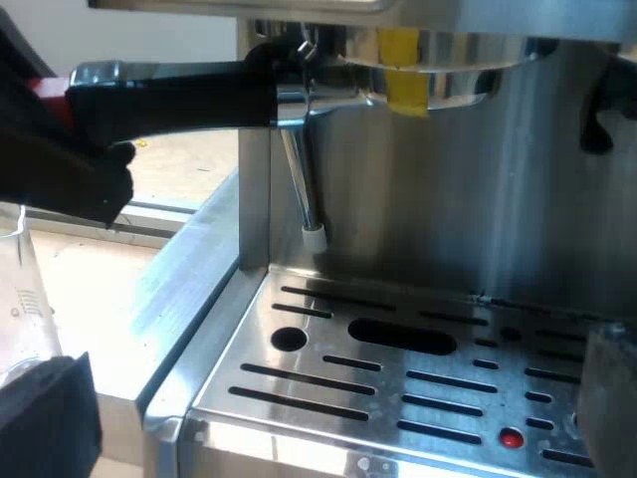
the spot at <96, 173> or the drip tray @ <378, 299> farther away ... The drip tray @ <378, 299>.
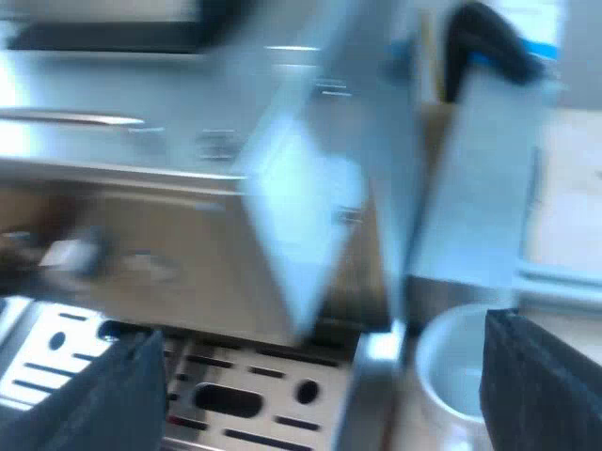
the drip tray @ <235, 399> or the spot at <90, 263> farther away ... The drip tray @ <235, 399>.
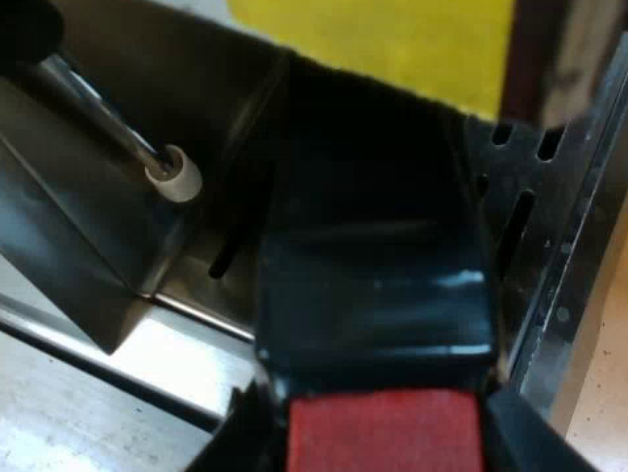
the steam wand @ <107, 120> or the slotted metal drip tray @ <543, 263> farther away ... The slotted metal drip tray.
